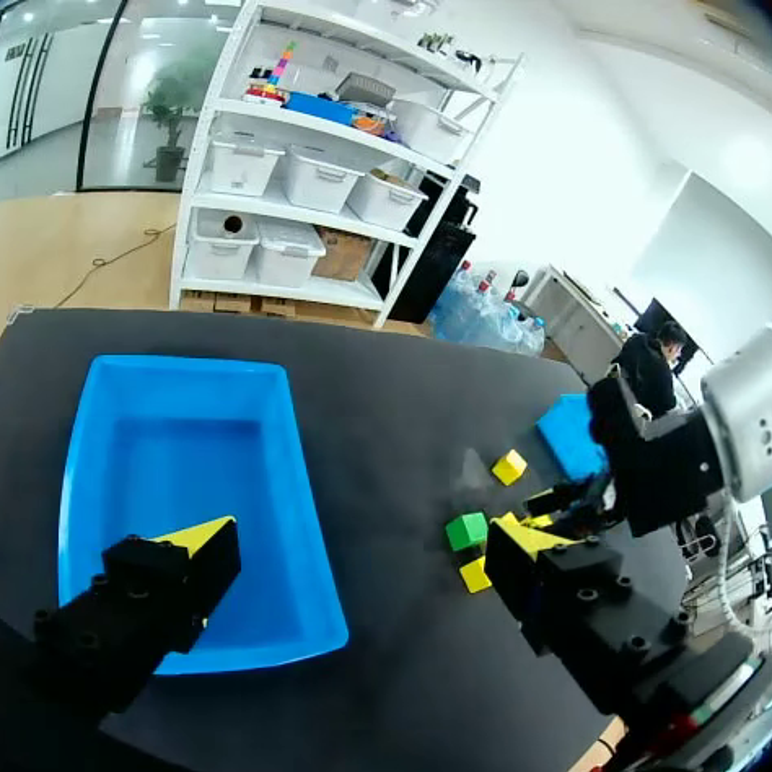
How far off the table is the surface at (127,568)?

Approximately 18.6 centimeters.

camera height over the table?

Approximately 27.3 centimeters.

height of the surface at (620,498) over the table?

Approximately 18.3 centimeters.

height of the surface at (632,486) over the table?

Approximately 19.5 centimeters.

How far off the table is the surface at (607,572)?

Approximately 23.1 centimeters.

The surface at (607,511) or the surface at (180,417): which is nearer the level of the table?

The surface at (180,417).

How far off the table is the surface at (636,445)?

Approximately 21.3 centimeters.

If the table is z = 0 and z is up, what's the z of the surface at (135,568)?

Approximately 18.7 centimeters.

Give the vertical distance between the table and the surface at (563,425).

Approximately 4.9 centimeters.

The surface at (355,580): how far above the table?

Approximately 0.0 centimeters.

